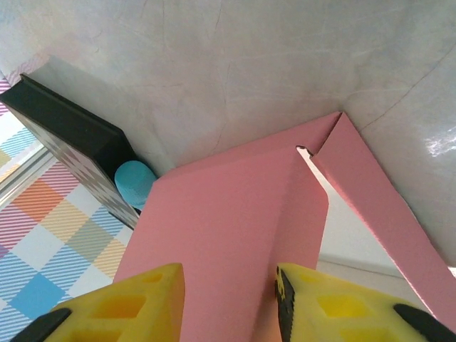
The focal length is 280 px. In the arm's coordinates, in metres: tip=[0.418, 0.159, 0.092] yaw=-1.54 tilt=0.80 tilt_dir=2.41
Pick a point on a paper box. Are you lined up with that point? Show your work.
Paper box: pixel (229, 206)
Going straight down, the gripper lands at: (310, 156)
Gap right in the picture ≈ -0.024 m
Gap up in the picture ≈ -0.034 m
Picture right, in the arm's axes = (cos(yaw), sin(yaw)) = (cos(-1.54), sin(-1.54)) = (0.031, -1.000)
Picture up, in the arm's axes = (-sin(yaw), cos(yaw)) = (1.000, 0.031)
Move = gap right * picture right + gap up * picture up = -0.024 * (0.031, -1.000) + (-0.034) * (1.000, 0.031) = (-0.035, 0.023) m
Target = tip + move = (0.418, 0.159) + (-0.035, 0.023) = (0.383, 0.182) m
Distance to move = sqrt((-0.035)^2 + 0.023^2) = 0.042 m
Lined up (within 0.02 m)? 0.042 >= 0.02, so no
